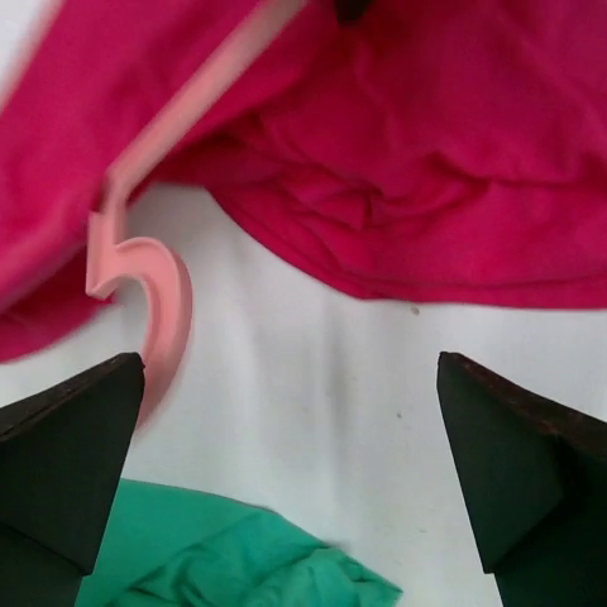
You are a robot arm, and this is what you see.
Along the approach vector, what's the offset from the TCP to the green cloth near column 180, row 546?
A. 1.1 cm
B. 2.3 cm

A

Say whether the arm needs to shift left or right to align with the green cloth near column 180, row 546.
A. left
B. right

A

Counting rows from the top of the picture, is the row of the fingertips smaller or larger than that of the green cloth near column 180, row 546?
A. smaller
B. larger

A

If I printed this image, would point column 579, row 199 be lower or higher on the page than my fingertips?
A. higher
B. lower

A

